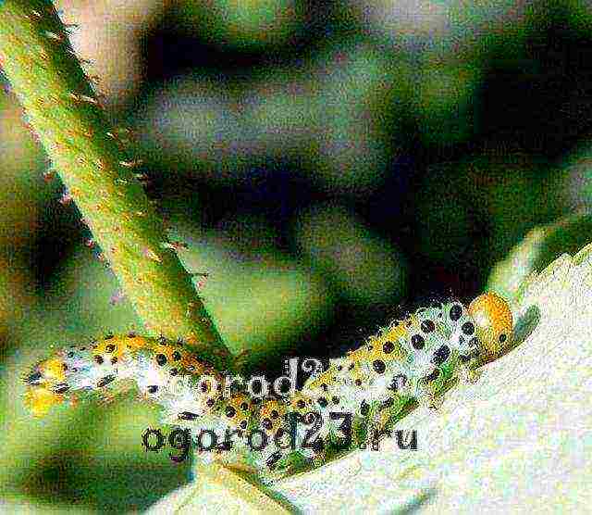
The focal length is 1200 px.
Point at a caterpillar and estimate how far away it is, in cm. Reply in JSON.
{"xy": [299, 411], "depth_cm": 4.1}
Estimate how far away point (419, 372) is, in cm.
4.2
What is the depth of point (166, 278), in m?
0.036
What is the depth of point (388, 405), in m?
0.043
